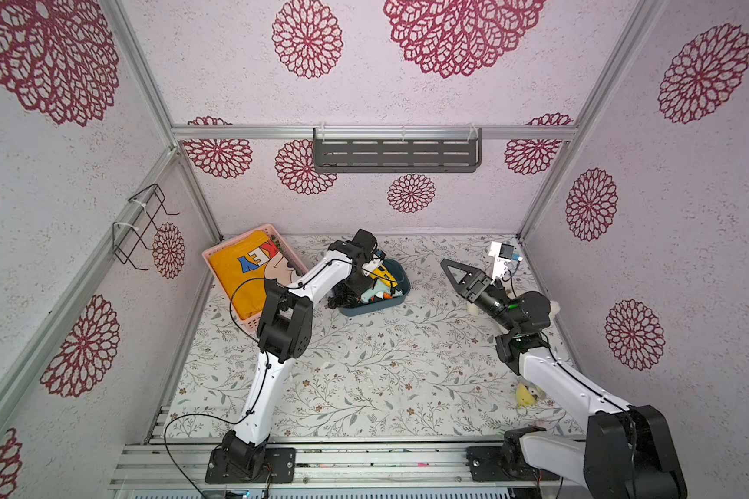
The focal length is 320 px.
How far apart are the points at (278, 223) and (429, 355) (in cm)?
72.5
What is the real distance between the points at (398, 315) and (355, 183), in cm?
47.3
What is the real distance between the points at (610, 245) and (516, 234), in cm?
41.2
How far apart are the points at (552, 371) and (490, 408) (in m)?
0.355
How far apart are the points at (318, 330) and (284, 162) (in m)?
0.548
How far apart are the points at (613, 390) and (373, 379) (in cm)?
63.6
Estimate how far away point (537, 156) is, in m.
1.047
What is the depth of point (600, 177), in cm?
90.1
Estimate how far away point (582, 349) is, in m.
0.985
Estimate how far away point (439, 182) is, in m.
1.119
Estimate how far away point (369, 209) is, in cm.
120.2
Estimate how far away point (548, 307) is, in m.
0.594
